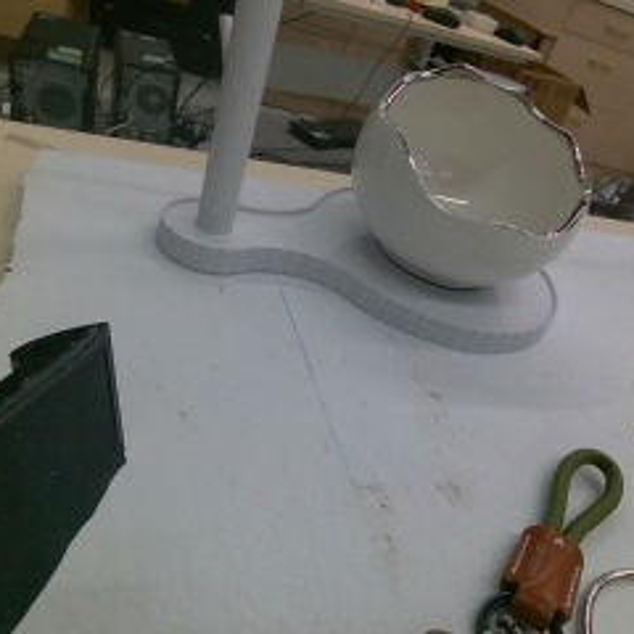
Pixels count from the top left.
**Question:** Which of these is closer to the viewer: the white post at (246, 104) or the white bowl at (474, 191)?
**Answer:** The white post

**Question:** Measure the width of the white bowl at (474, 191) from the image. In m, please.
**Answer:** 0.126 m

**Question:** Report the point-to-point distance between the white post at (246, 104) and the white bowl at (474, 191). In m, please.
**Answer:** 0.171 m

